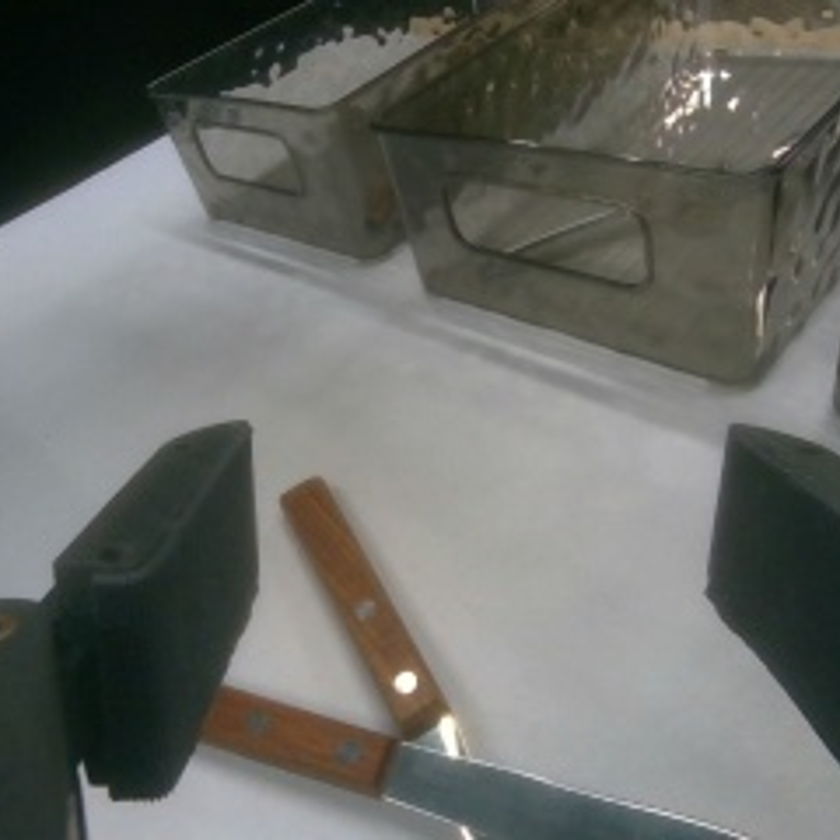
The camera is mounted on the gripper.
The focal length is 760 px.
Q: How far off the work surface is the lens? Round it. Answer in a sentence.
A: The lens's height over the work surface is 18 centimeters.
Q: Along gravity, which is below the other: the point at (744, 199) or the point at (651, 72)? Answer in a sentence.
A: The one that's lower is the point at (651, 72).
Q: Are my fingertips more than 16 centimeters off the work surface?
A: nope
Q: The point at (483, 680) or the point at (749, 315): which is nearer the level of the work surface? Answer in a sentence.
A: Of the point at (483, 680) and the point at (749, 315), the point at (483, 680) is lower.
